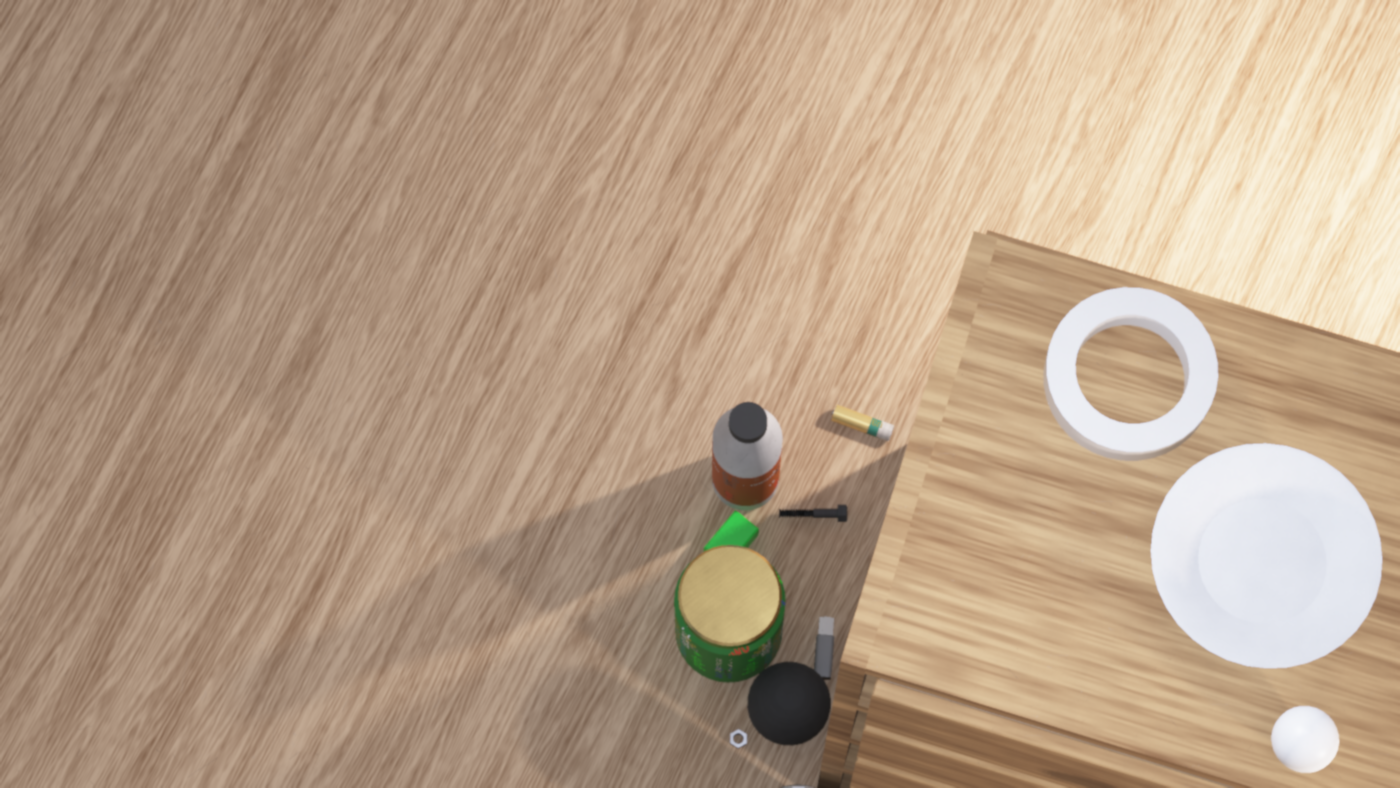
Operator: From the camera's point of view, is the plate @ 1266,555 or the spot at 770,452 farther away?
A. the plate @ 1266,555
B. the spot at 770,452
Robot: B
Operator: From the camera's point of view, is the ball @ 1305,739 or the spot at 779,741 farther away?
A. the ball @ 1305,739
B. the spot at 779,741
Robot: B
Operator: From the camera's point of view, is the spot at 720,535 or the spot at 1101,432 farther away?
A. the spot at 720,535
B. the spot at 1101,432
Robot: A
Operator: From the camera's point of view, is the spot at 694,251 or the spot at 1212,383 farther away?
A. the spot at 694,251
B. the spot at 1212,383
Robot: A
